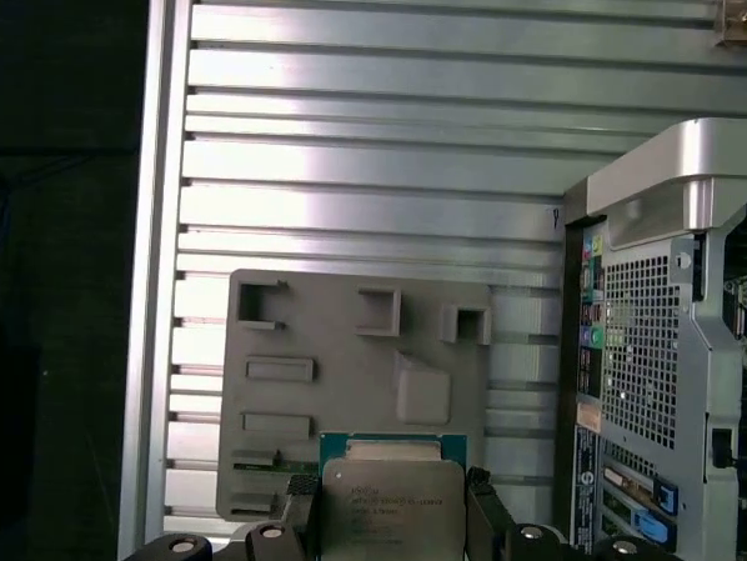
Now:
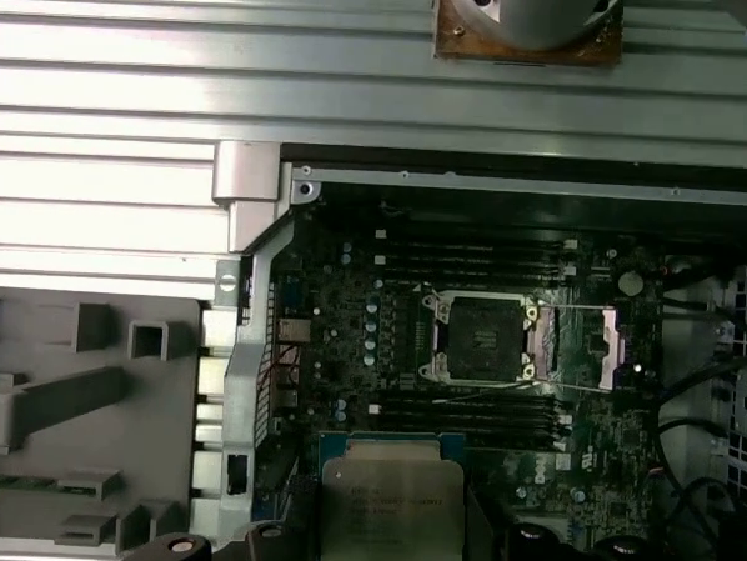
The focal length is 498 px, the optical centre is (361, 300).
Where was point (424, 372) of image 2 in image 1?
hidden
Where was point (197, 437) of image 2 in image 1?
[490, 423]
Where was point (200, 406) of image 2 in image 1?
[492, 392]
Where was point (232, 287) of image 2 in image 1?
[688, 265]
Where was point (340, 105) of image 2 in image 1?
[623, 93]
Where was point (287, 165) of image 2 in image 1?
out of view
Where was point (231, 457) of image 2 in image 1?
[715, 431]
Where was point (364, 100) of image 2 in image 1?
[646, 88]
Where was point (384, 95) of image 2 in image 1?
[666, 83]
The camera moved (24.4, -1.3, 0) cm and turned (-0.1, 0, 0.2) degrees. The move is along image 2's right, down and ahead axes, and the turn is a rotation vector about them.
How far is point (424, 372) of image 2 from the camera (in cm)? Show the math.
Match in image 1: hidden, so can't triangulate
Estimated depth ≈ 39.5 cm
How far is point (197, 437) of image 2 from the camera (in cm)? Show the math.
Match in image 1: (490, 423)
Lens distortion: small
Without the rotation = (490, 423) rotated by (0.1, 0, -0.2) degrees = (490, 422)
Disparity in x = 490 - 197 = 293 px
Pixels from centre = 490 - 361 = 129 px
Depth = (focal length · move right - pixels from centre · move ahead) / disparity = (498 · 24.4 - 129 · 0) / 293 = (12151.2 - 0) / 293 = 12151.2 / 293 = 41.5 cm
